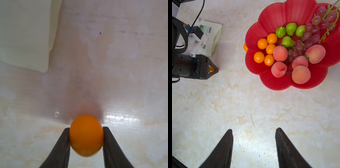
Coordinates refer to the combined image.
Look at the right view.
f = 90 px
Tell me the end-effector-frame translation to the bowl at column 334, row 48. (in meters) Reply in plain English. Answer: It needs 0.192m right, 0.050m up and 0.167m forward.
